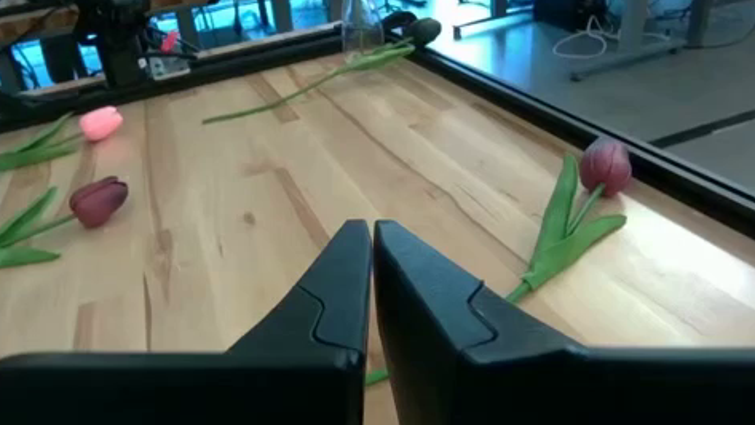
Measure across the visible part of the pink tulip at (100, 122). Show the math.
Actual span ≈ 4.5 cm
Endpoints: (83, 132), (120, 113)
Span in pixels = sqrt((120 - 83)^2 + (132 - 113)^2) = 42 px
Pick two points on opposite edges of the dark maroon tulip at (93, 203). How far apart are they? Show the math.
Actual span ≈ 4.4 cm
Endpoints: (78, 218), (118, 179)
Span in pixels = sqrt((118 - 78)^2 + (218 - 179)^2) = 56 px
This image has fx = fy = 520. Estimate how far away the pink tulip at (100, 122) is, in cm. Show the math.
Depth = focal length * actual span / span in pixels = 520 * 4.5 / 42 = 55.7 cm
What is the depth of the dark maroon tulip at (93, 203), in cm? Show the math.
Depth = focal length * actual span / span in pixels = 520 * 4.4 / 56 = 40.9 cm
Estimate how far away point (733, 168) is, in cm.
180.9
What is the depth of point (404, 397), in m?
0.081
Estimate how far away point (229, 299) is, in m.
0.330
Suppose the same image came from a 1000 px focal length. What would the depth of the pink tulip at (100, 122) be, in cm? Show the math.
Depth = focal length * actual span / span in pixels = 1000 * 4.5 / 42 = 107.1 cm
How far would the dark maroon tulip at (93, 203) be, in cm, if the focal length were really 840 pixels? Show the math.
Depth = focal length * actual span / span in pixels = 840 * 4.4 / 56 = 66.0 cm
